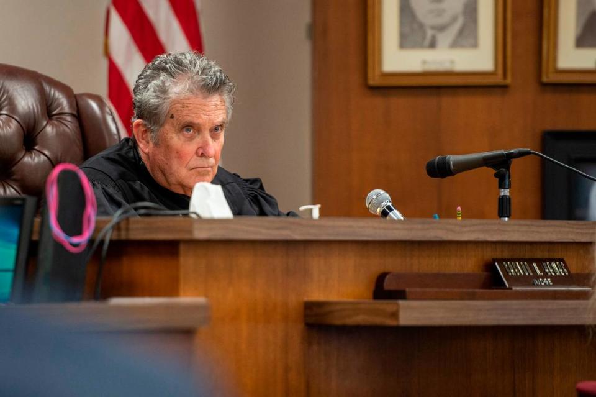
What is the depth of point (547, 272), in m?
6.019
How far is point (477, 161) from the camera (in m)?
6.238
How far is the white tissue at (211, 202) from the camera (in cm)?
596.2
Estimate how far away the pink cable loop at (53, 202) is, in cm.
579.8
